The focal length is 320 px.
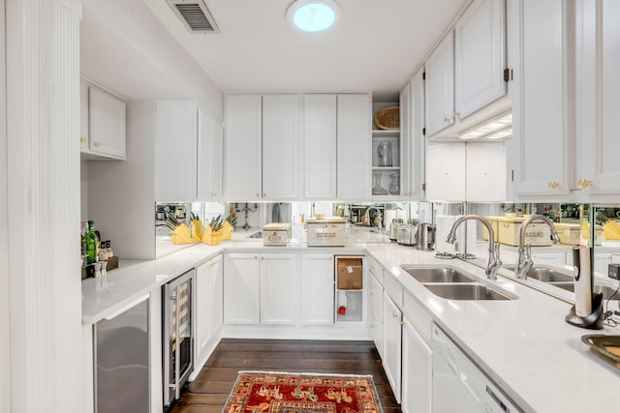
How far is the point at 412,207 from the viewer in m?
3.59

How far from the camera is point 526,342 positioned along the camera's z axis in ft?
3.57

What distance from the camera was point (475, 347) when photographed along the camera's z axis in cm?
106

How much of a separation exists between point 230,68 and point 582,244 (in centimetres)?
282

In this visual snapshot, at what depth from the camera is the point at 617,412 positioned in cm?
74

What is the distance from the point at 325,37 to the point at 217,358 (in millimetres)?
2781

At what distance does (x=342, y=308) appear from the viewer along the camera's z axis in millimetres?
3178

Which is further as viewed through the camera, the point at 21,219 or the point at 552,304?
the point at 552,304

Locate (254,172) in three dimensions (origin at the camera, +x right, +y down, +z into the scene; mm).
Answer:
(-612, -373, 3498)

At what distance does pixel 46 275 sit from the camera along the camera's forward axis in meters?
1.18

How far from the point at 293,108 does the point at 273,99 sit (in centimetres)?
24

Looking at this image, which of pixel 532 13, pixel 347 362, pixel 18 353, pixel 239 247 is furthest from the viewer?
pixel 239 247

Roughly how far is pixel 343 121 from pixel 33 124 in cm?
278

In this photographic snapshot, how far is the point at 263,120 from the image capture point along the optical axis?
349 cm

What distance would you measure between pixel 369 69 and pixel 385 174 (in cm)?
122

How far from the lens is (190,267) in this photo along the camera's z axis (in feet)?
7.77

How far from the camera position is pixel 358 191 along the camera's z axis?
137 inches

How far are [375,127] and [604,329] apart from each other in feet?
9.35

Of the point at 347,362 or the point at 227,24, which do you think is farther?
the point at 347,362

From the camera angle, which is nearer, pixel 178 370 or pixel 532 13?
pixel 532 13

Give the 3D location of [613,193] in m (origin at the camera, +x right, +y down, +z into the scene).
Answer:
(0.96, -0.04, 1.00)

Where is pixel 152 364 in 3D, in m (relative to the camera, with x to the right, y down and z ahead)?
(-0.93, 0.93, 1.88)

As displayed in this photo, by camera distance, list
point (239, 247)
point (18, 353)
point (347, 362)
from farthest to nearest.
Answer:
point (239, 247) > point (347, 362) > point (18, 353)
